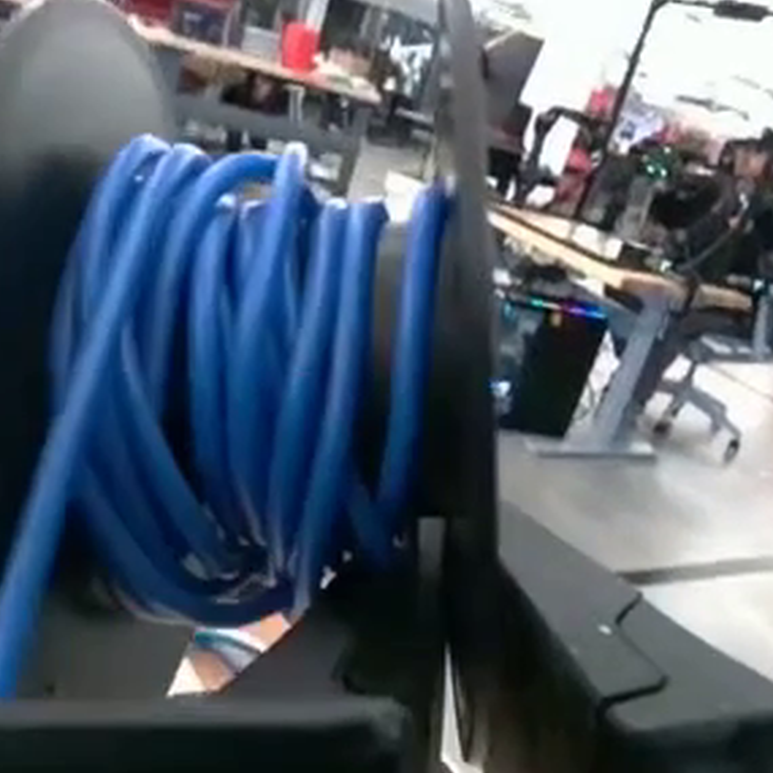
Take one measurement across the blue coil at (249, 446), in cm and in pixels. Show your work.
True span ≈ 3.6 cm
Endpoints: (55, 403), (407, 482)
Apparent span = √((407 − 55)² + (482 − 403)²) = 361 px
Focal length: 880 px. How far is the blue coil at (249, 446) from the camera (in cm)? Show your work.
Depth = focal length × true span ÷ apparent span = 880 × 3.6 ÷ 361 = 8.8 cm
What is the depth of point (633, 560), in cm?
266.7
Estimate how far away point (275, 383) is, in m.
0.092
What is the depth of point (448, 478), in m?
0.087
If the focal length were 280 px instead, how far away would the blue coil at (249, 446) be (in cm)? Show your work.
Depth = focal length × true span ÷ apparent span = 280 × 3.6 ÷ 361 = 2.8 cm
